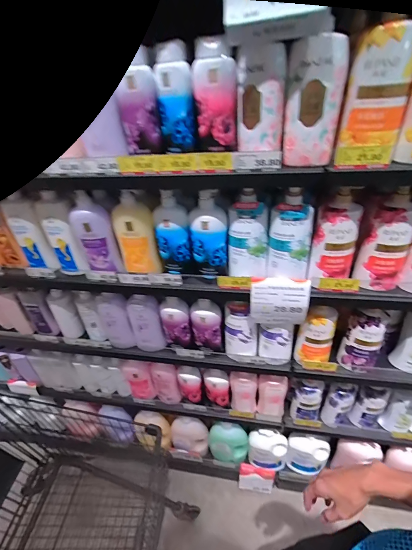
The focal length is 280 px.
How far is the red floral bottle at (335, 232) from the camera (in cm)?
64.6
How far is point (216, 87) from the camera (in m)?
0.511
